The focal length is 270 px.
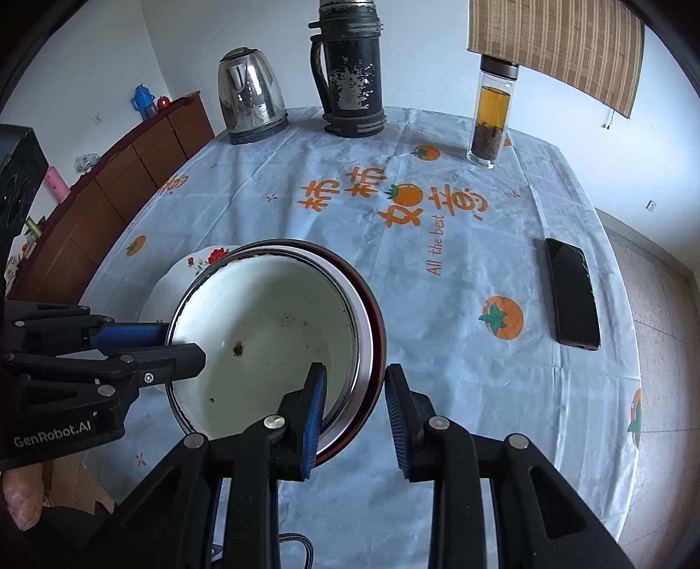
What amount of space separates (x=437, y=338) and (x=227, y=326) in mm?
192

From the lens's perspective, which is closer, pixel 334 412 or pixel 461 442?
pixel 461 442

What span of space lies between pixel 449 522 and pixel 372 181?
42.2 centimetres

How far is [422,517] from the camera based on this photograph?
171 millimetres

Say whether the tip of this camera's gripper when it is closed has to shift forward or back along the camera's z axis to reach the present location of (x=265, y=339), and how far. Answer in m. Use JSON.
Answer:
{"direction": "forward", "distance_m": 0.036}

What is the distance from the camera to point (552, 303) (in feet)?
0.858

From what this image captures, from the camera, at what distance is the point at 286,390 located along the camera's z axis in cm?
15.4

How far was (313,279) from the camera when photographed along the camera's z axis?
0.456ft

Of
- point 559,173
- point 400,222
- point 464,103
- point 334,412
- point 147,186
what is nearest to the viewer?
point 334,412

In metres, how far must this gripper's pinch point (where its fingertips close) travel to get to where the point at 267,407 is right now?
0.064

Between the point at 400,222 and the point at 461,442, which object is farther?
the point at 400,222

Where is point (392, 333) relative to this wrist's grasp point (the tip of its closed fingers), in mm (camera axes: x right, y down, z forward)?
(38, -5, 134)

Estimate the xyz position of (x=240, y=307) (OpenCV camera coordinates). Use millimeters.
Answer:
(-70, 4, 157)

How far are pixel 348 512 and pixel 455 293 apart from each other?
9.63 inches

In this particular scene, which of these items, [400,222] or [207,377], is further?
[400,222]

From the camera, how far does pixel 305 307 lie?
0.507 ft

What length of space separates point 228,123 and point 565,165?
2.709 feet

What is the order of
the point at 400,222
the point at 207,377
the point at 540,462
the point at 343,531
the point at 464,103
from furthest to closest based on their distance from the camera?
the point at 464,103 → the point at 400,222 → the point at 343,531 → the point at 207,377 → the point at 540,462

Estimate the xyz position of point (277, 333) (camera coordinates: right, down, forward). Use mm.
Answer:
(-48, 21, 165)

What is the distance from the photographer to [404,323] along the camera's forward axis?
26.7cm

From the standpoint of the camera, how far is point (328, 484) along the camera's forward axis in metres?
0.193

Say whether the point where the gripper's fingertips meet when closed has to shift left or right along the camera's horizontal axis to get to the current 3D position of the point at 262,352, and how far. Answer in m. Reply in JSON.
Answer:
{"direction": "left", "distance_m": 0.059}

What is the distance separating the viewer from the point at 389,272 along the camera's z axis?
0.300 metres

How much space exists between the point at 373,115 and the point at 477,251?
1.183ft

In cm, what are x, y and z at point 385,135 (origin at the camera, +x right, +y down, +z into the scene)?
(6.9, -34.5, 48.1)

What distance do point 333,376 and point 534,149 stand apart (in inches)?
26.82

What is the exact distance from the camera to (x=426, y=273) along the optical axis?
296 millimetres
